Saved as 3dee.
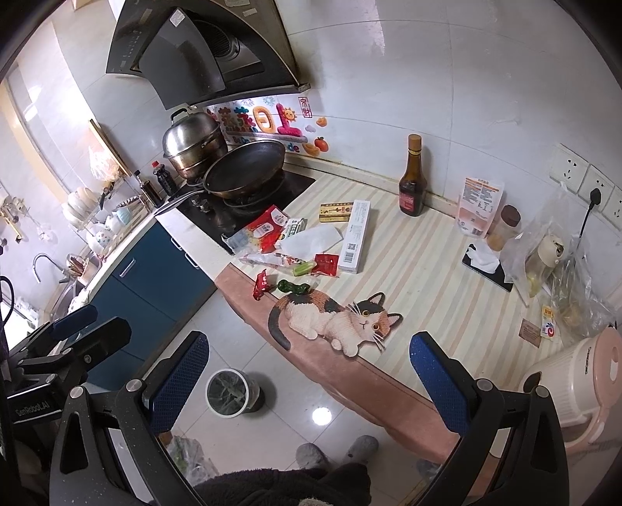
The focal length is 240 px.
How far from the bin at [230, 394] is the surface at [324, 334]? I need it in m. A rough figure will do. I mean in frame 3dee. Approximately 0.88 meters.
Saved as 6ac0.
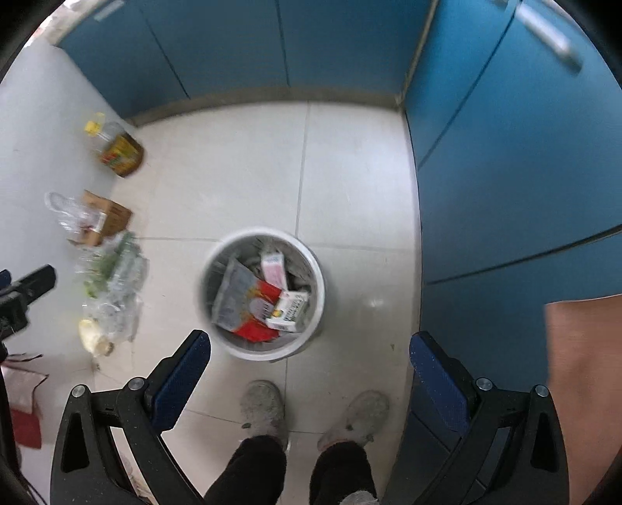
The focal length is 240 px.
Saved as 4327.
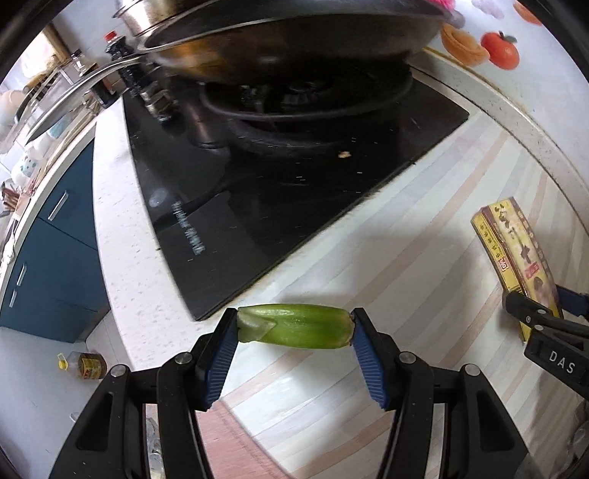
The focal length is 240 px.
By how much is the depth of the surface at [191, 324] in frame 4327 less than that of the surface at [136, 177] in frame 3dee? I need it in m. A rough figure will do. 0.74 meters.
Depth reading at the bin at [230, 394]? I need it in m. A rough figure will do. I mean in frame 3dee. Approximately 1.06 meters.
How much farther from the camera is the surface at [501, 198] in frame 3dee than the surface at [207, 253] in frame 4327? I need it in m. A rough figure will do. 0.25 meters.
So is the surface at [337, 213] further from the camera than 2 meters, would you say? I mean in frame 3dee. No.
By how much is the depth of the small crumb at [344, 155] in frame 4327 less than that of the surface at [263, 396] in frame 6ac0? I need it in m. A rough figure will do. 0.38 meters.
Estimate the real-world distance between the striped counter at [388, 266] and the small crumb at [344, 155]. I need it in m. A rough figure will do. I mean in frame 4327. Approximately 0.11 meters.
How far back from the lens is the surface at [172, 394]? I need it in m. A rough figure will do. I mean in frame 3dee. Approximately 0.07 meters.
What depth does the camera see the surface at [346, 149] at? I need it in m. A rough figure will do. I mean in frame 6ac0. Approximately 0.75 meters.
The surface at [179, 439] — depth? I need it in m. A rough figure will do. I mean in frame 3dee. Approximately 1.03 meters.
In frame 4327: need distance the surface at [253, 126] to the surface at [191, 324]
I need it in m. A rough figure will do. Approximately 0.20 meters.
